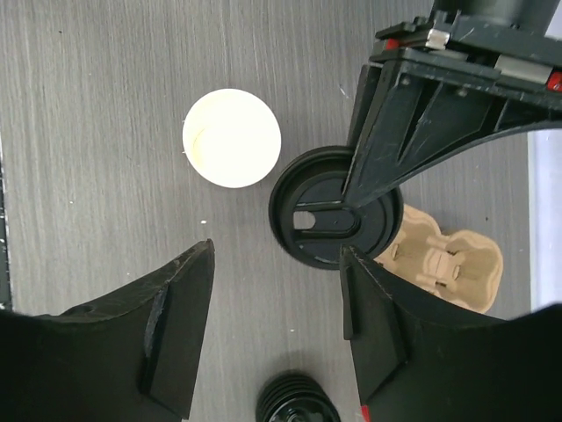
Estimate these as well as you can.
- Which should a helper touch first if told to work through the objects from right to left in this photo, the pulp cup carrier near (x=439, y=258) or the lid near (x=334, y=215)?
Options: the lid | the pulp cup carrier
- the pulp cup carrier
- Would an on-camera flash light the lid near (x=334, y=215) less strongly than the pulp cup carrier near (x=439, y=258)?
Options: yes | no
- no
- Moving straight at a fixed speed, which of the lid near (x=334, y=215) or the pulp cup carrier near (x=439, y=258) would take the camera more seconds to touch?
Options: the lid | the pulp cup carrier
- the pulp cup carrier
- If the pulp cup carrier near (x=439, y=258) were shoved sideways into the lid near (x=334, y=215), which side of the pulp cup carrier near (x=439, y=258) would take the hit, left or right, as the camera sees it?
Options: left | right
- left
